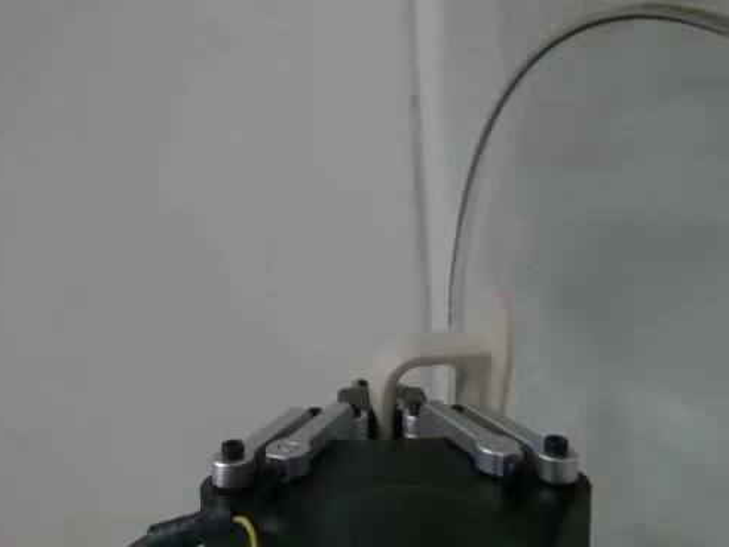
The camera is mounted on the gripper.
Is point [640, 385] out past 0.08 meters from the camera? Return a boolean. True
